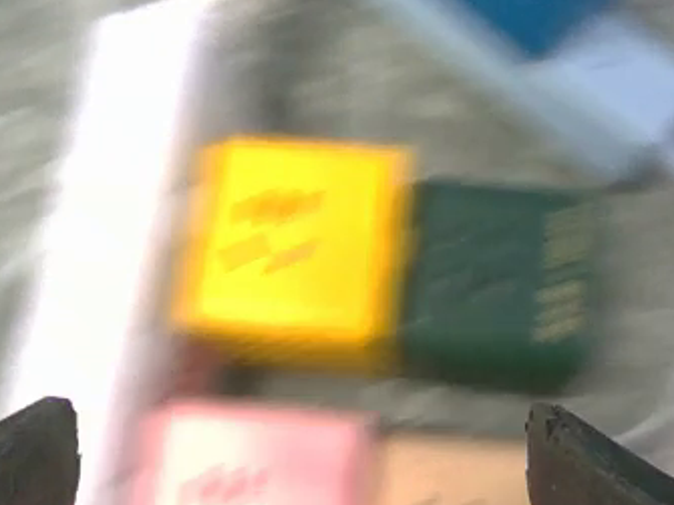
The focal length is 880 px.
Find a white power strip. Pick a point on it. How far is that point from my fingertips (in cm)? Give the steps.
Where the fingertips would meet: pixel (297, 419), depth ≈ 14.9 cm
White power strip: pixel (87, 355), depth ≈ 23.5 cm
Ahead = object depth - fingertip depth = 23.5 - 14.9 = 8.6 cm
Right of the fingertips ≈ -6.0 cm
Down from the fingertips ≈ -0.6 cm
Total distance = √(ahead² + right² + down²) = √(8.6² + (-6.0)² + (-0.6)²) = 10.5 cm
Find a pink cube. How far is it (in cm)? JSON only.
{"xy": [248, 479], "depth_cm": 23.3}
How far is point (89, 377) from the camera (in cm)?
23.4
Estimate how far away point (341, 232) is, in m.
0.249
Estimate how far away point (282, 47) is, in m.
0.332
